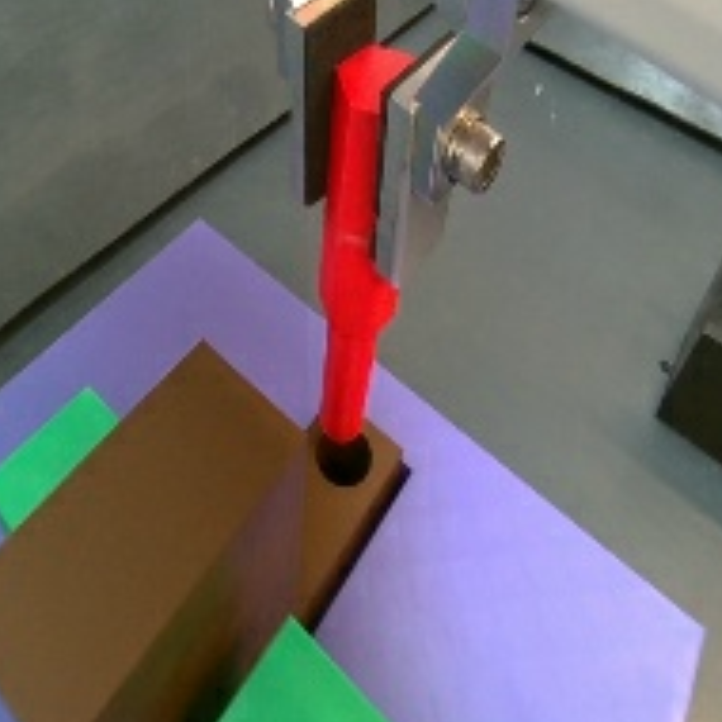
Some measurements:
| straight-line distance the surface at (279, 583) to the surface at (85, 351) (centimeters) | 12.8 |
| camera depth of the surface at (85, 351) (centimeters) | 22.4 |
| front-most of the surface at (218, 222), the surface at (279, 583) | surface at (279, 583) |
| farther from camera (the surface at (321, 134) vs the surface at (590, 218)) | surface at (590, 218) |
| camera depth of the surface at (450, 514) (centimeters) | 20.8 |
